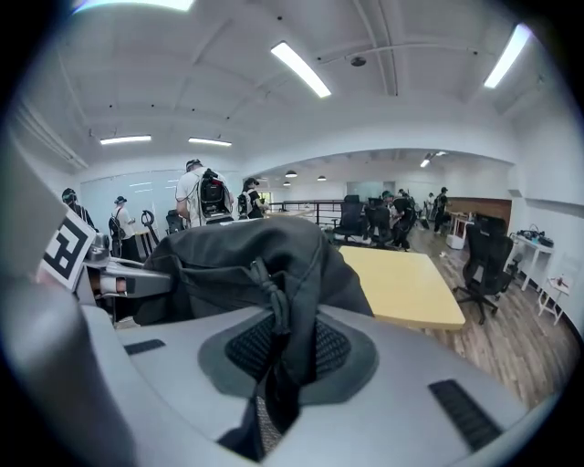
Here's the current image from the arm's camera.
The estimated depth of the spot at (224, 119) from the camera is 10 ft.
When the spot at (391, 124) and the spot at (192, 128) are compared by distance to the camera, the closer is the spot at (391, 124).
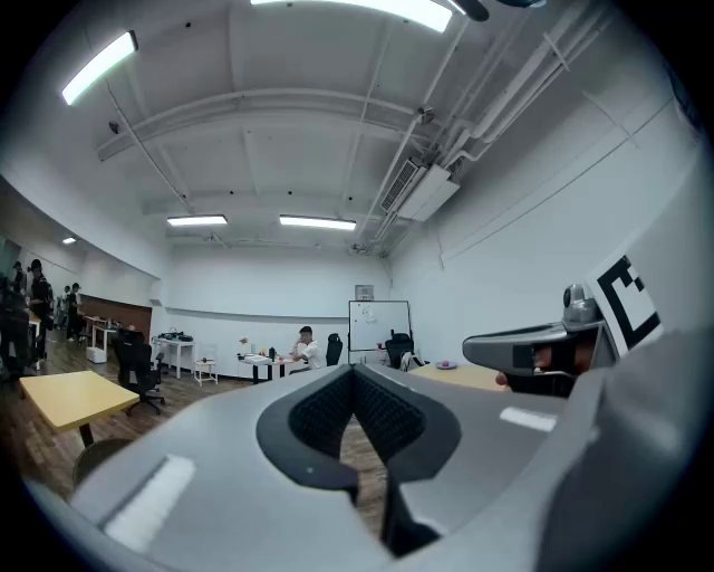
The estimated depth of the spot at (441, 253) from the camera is 8 ft.
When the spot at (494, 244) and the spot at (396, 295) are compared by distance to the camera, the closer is the spot at (494, 244).
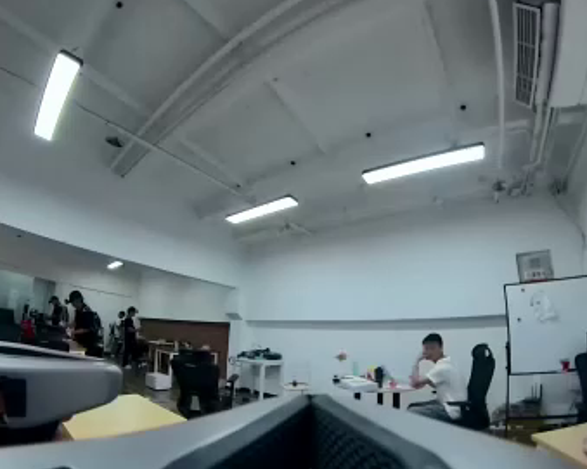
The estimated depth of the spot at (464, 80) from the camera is 7 ft.
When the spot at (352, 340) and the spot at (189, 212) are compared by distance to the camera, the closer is the spot at (352, 340).
